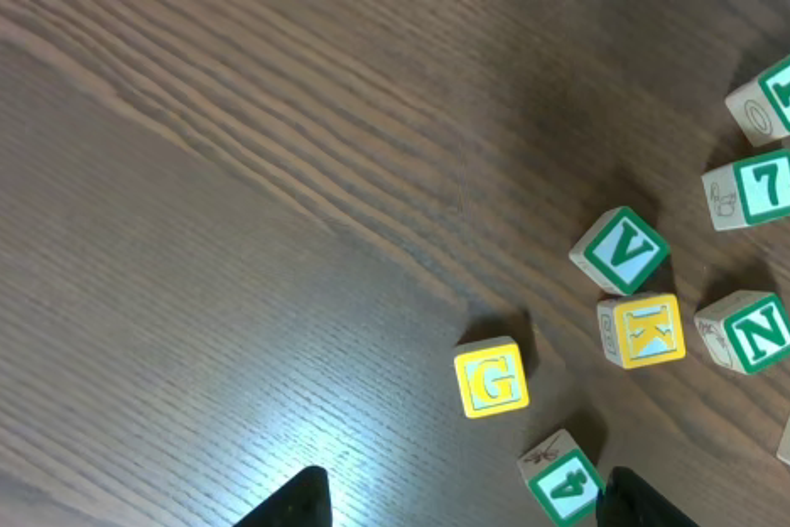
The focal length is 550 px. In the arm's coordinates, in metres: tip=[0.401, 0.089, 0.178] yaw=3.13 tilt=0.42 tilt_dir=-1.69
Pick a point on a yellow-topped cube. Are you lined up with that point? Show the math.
Yellow-topped cube: pixel (488, 369)
Spot straight below the gripper: (440, 358)
Offset right in the image ≈ 0.021 m
Offset up in the image ≈ -0.001 m
Image right, in the arm's axes = (cos(yaw), sin(yaw)) = (cos(3.13), sin(3.13)) = (-1.000, 0.012)
Image up, in the arm's axes = (-sin(yaw), cos(yaw)) = (-0.012, -1.000)
Move = offset right * image right + offset up * image up = 0.021 * (-1.000, 0.012) + (-0.001) * (-0.012, -1.000) = (-0.021, 0.001) m
New position = tip + move = (0.401, 0.089) + (-0.021, 0.001) = (0.380, 0.090) m
Distance to move = sqrt((-0.021)^2 + 0.001^2) = 0.021 m
Lined up (within 0.02 m)? 0.021 >= 0.02, so no
